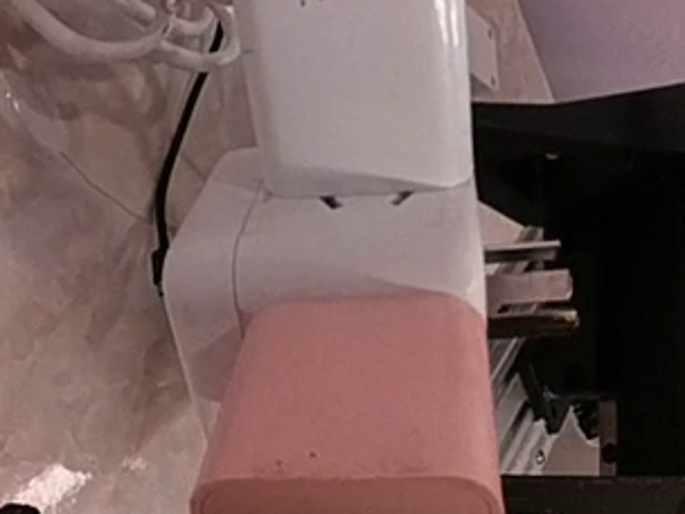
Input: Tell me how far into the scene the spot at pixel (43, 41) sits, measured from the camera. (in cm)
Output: 26.7 cm
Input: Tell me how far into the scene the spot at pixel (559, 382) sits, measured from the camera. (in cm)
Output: 21.4 cm
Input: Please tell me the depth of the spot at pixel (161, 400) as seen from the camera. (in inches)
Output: 11.5 in
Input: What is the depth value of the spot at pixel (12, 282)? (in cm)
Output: 24.7 cm
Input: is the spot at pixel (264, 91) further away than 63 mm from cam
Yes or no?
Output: Yes
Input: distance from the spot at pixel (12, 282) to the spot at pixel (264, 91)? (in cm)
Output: 14.8 cm
